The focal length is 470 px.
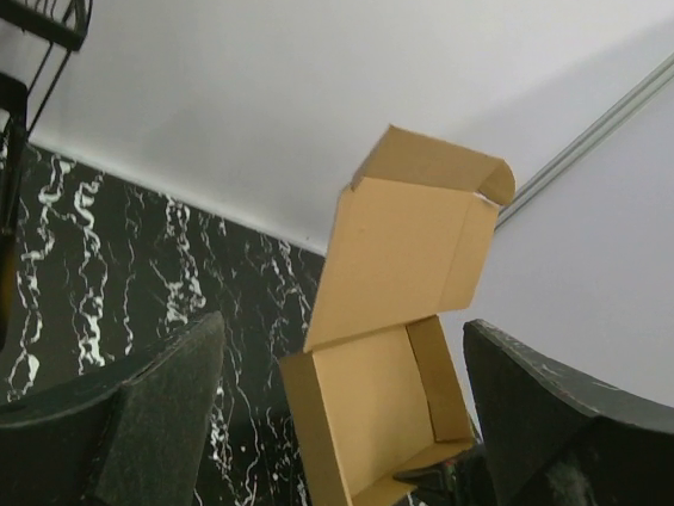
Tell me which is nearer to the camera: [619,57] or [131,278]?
[131,278]

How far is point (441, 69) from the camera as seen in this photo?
751 mm

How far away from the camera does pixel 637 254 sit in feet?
2.724

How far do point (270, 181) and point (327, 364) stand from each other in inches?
14.63

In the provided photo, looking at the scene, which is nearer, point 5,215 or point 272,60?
point 5,215

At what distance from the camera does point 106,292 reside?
54.2 centimetres

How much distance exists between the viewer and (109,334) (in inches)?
19.95

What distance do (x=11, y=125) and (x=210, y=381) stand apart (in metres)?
0.620

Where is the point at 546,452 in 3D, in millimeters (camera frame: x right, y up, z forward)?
(41, -39, 89)

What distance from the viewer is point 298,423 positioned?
503 millimetres

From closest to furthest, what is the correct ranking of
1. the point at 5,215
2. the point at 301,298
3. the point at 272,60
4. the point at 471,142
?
the point at 5,215
the point at 272,60
the point at 301,298
the point at 471,142

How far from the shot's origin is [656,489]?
0.060m

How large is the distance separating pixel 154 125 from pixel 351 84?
299mm

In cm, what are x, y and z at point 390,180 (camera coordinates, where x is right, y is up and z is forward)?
(5.6, 7.4, 48.1)

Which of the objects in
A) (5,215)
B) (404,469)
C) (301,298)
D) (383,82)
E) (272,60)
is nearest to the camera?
(5,215)

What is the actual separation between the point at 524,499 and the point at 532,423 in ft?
0.062

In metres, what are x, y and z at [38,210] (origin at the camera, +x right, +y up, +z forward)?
(-0.353, 0.050, 0.559)

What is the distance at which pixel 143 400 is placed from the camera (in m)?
0.094

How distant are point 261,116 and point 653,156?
0.729m

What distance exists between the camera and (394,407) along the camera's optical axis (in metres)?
0.636

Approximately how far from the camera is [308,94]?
0.717 metres

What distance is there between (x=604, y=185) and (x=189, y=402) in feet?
3.255

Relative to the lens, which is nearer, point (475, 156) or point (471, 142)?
point (475, 156)
